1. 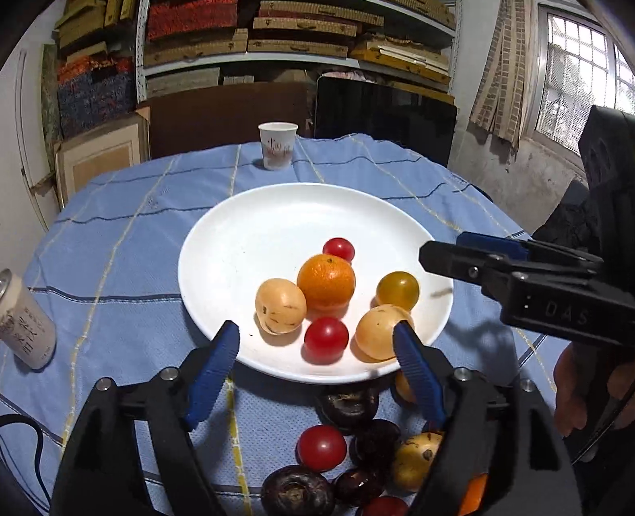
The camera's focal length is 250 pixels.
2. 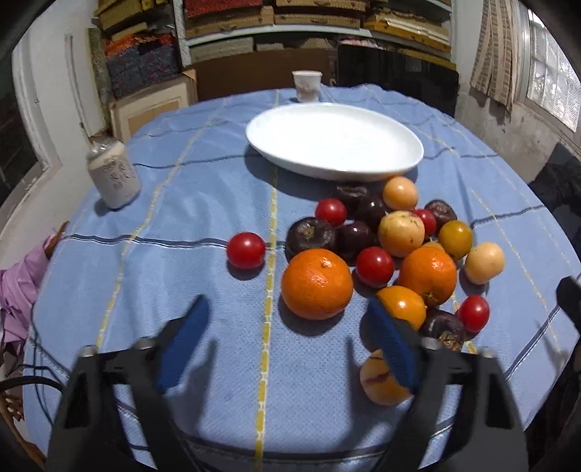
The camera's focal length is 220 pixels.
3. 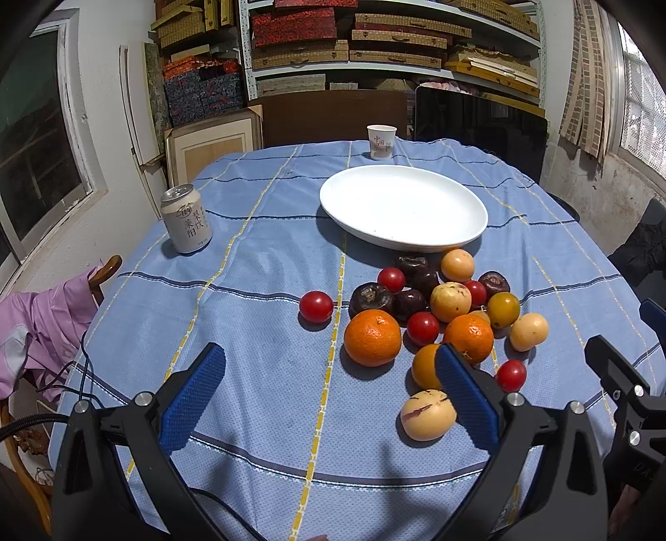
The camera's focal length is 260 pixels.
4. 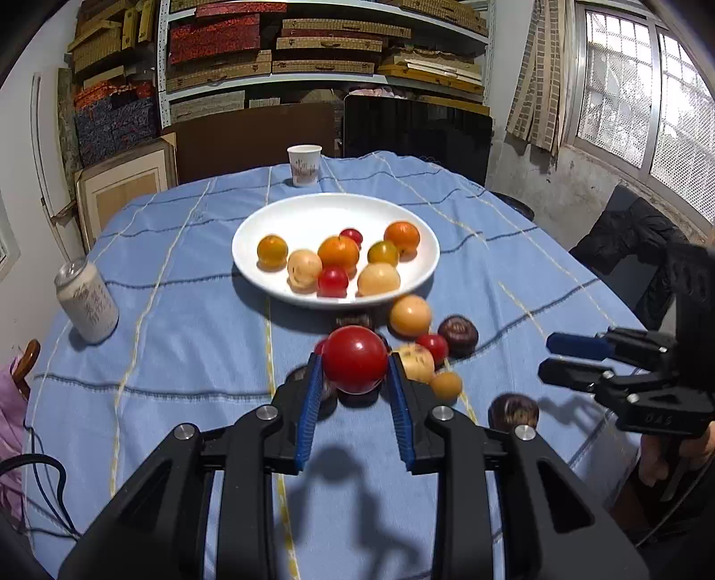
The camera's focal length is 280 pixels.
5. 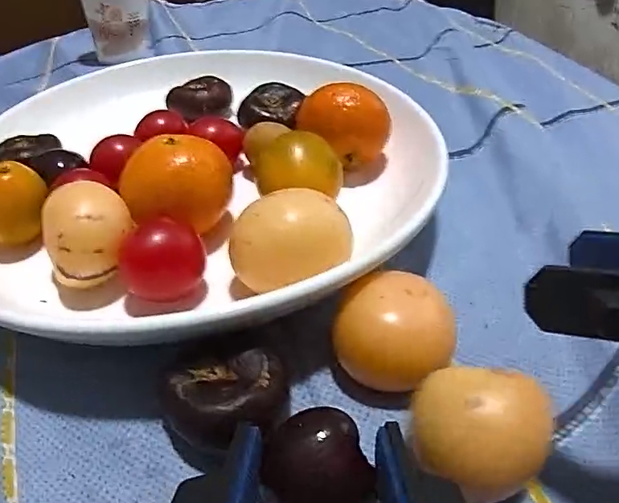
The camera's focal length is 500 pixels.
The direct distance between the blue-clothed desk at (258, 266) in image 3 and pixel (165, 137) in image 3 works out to one hundred fifty-five centimetres.
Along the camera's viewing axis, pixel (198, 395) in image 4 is twenty centimetres out.
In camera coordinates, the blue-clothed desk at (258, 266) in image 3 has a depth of thirty-one centimetres.
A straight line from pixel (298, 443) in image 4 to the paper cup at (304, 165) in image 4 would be fifty-four centimetres long.
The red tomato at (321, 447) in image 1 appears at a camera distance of eleven centimetres.
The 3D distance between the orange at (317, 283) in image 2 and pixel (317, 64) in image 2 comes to one hundred forty-three centimetres.
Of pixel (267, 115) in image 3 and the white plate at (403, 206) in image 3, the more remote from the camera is pixel (267, 115) in image 3.
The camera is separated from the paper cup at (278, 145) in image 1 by forty centimetres.
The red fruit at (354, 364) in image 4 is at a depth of eleven centimetres.
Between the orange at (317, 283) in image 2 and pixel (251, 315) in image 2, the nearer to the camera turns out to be the orange at (317, 283) in image 2.
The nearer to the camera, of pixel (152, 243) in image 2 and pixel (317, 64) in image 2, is pixel (152, 243) in image 2.
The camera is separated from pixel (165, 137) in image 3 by one hundred nineteen centimetres.
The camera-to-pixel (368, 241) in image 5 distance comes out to twenty centimetres.
